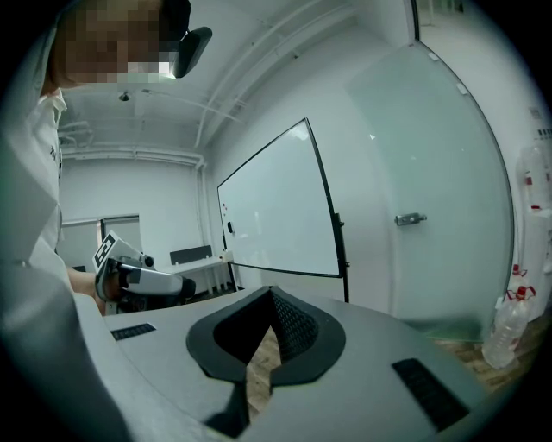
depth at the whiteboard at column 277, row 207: 0.87 meters
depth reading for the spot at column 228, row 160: 2.37 meters
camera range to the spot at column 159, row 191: 2.03 meters
